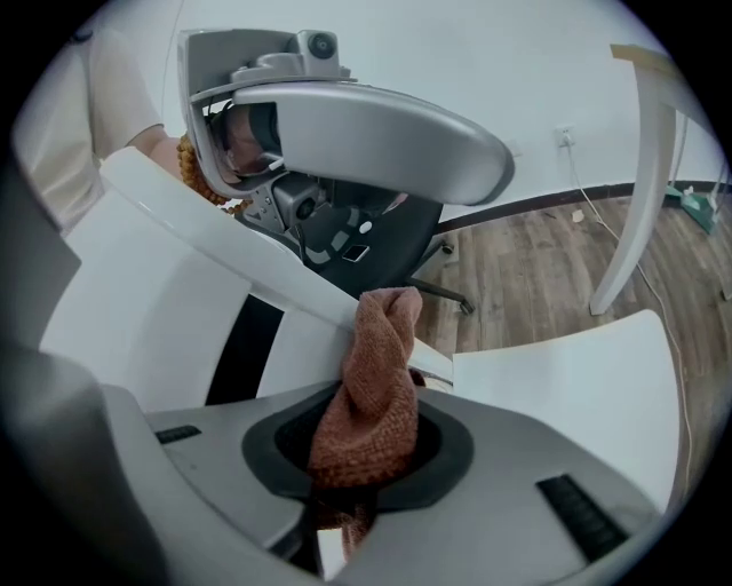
The depth of the rust-coloured cloth at (372, 389) is 81 millimetres.
From the lens, point (248, 268) is about 81 millimetres away.
As for point (382, 357) and point (326, 334), the farther away is point (326, 334).
The depth of point (434, 354) exceeds that of point (288, 340) by 131 millimetres.
Looking at point (391, 211) and point (455, 278), what sits nearer the lens is point (391, 211).
The distance of the rust-coloured cloth at (372, 389) from point (248, 268) is about 89 millimetres.
